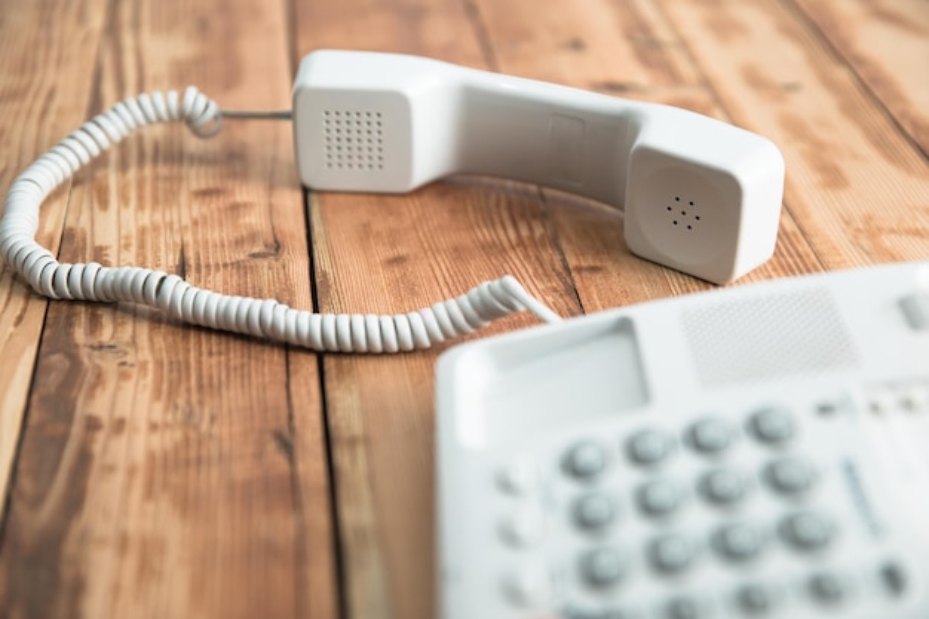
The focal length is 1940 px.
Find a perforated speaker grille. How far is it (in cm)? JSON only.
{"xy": [769, 337], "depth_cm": 58.4}
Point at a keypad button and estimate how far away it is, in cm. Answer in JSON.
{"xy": [806, 532], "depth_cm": 53.1}
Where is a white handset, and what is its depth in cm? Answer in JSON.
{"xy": [543, 144], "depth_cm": 76.2}
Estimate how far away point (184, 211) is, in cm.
76.5
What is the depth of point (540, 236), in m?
0.751
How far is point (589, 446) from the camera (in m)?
0.558
